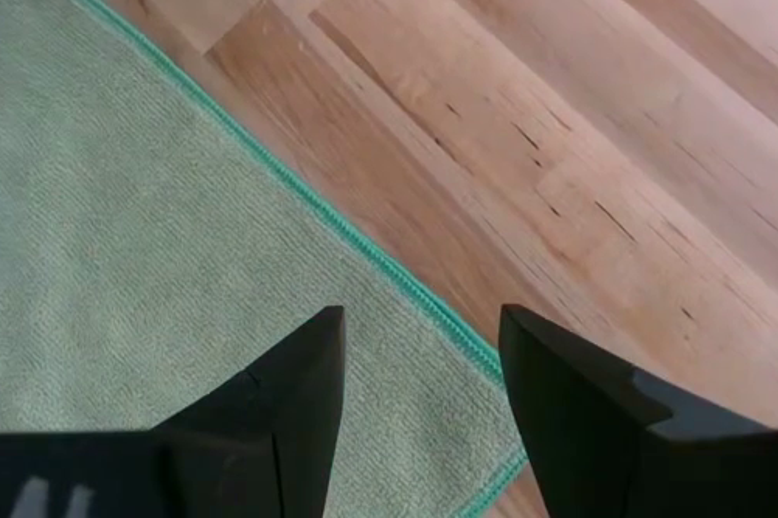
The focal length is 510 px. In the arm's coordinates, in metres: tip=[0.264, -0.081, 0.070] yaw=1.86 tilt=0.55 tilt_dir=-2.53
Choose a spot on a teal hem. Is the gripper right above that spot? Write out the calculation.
Teal hem: at (480, 352)
Spot straight below the gripper: (451, 327)
Error right in the image ≈ 0.011 m
Error up in the image ≈ -0.009 m
Image right, in the arm's axes = (cos(yaw), sin(yaw)) = (cos(1.86), sin(1.86)) = (-0.285, 0.958)
Image up, in the arm's axes = (-sin(yaw), cos(yaw)) = (-0.958, -0.285)
Move = error right · image right + error up · image up = 0.011 · (-0.285, 0.958) + (-0.009) · (-0.958, -0.285) = (0.005, 0.013) m
Target = tip + move = (0.264, -0.081) + (0.005, 0.013) = (0.269, -0.068) m
Distance to move = √(0.005² + 0.013²) = 0.014 m
Lined up (within 0.02 m)? 0.014 < 0.02, so yes
